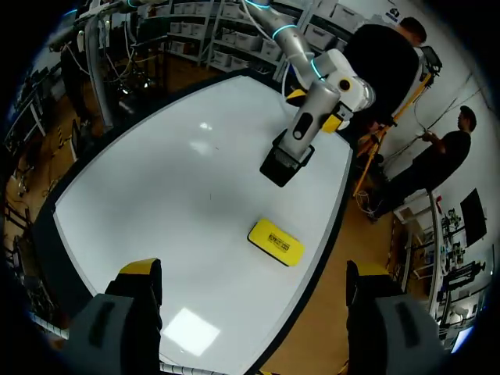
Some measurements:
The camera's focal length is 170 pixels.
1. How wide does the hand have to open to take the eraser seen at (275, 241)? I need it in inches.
2.1
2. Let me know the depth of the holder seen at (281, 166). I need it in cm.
34.1
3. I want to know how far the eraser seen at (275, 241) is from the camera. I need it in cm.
29.4
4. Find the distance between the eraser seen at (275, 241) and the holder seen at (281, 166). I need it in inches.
6.1
